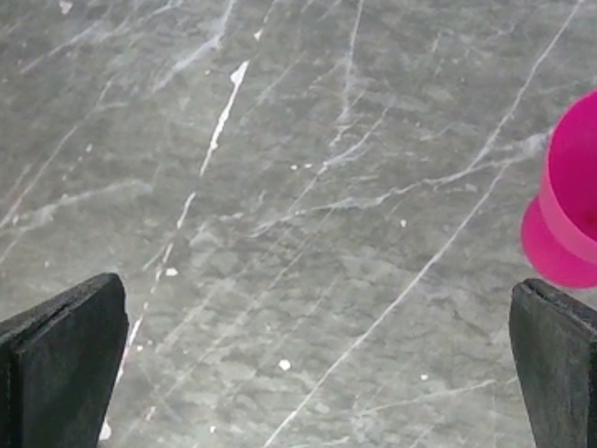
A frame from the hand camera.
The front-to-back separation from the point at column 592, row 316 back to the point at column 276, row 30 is 16.0 inches.
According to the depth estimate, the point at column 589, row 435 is 4.1 inches from the camera.
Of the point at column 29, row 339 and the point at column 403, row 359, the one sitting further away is the point at column 403, row 359.
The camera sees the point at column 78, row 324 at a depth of 4.8 inches.
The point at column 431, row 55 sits 19.2 inches from the camera.
